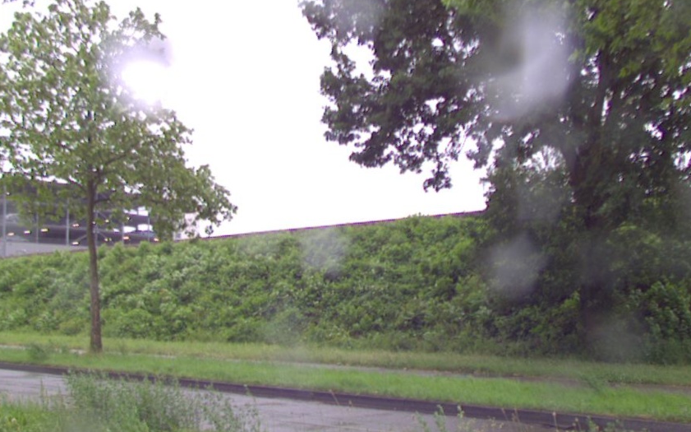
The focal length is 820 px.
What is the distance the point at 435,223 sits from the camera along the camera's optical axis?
123 feet

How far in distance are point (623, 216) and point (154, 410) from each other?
47.0ft

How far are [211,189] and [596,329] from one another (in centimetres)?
1225

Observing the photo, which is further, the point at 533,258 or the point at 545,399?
the point at 533,258

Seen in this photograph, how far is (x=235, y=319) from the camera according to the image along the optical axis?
3652 cm

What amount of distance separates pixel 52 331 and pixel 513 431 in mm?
37418

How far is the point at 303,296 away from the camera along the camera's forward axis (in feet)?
115

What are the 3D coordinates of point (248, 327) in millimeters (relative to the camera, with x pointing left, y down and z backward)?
(4084, 4534, -34064)

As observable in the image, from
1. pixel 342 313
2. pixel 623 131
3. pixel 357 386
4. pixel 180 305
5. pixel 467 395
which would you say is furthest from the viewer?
pixel 180 305

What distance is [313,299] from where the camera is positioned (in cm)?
3473

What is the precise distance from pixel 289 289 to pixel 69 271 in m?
22.0

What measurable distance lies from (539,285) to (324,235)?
16563mm

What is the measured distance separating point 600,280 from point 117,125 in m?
14.5

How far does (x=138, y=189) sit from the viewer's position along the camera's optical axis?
21.4 metres

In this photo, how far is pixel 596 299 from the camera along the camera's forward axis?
81.3 ft

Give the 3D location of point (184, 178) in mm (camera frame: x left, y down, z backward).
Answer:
(4389, -988, -22151)

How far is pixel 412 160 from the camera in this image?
2638 cm

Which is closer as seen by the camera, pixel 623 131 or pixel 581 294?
pixel 623 131

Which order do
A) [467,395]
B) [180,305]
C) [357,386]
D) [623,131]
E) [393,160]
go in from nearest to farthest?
[467,395] < [357,386] < [623,131] < [393,160] < [180,305]

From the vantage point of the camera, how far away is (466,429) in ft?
36.4

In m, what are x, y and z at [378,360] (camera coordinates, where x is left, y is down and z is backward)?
(-0.99, 4.29, -24.91)

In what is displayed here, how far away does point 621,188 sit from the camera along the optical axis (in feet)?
64.0
